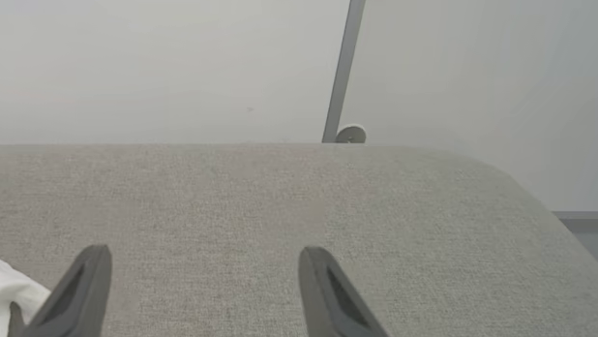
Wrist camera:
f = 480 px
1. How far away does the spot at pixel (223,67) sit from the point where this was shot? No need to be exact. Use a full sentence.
The distance from the camera to the spot at pixel (223,67) is 56 cm.
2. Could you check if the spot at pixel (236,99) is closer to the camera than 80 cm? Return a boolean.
true
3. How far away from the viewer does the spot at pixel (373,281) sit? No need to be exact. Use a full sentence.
The spot at pixel (373,281) is at a depth of 31 cm.
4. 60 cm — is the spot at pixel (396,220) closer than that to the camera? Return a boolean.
true
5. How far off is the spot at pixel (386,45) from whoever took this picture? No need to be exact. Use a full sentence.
Measured from the camera, the spot at pixel (386,45) is 66 cm away.
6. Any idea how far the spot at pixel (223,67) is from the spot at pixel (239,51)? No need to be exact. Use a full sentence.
Going straight from the spot at pixel (223,67) to the spot at pixel (239,51) covers 3 cm.
